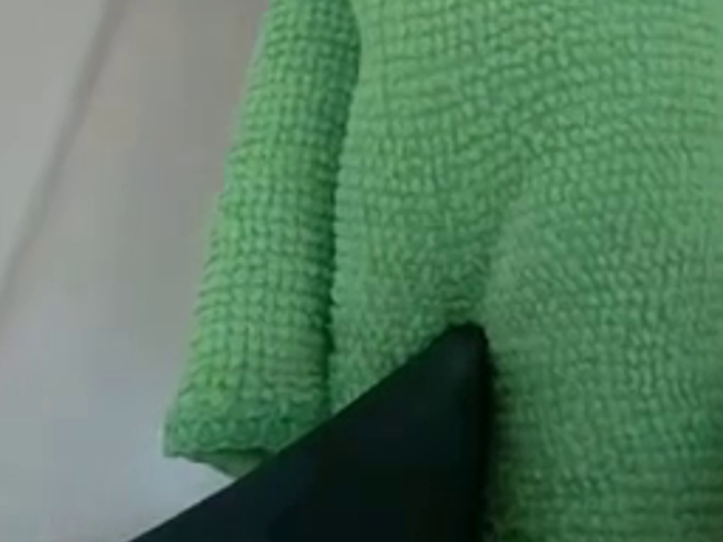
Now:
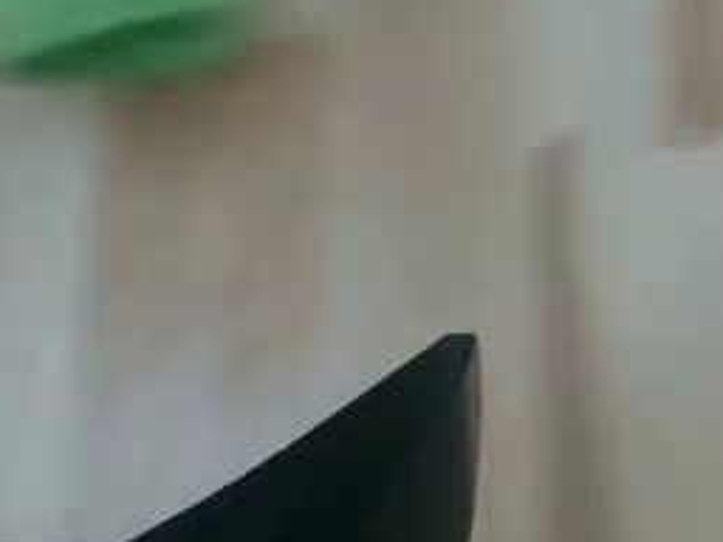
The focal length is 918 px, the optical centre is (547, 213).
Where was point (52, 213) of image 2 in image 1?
out of view
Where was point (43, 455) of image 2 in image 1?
out of view
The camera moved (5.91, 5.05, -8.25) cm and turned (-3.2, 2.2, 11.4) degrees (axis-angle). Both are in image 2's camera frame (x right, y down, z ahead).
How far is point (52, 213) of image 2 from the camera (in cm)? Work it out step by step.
Same point in image 1: out of view, so can't triangulate
Estimated depth ≈ 18.8 cm
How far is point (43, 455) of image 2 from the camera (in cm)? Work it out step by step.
Same point in image 1: out of view, so can't triangulate
Estimated depth ≈ 17.8 cm
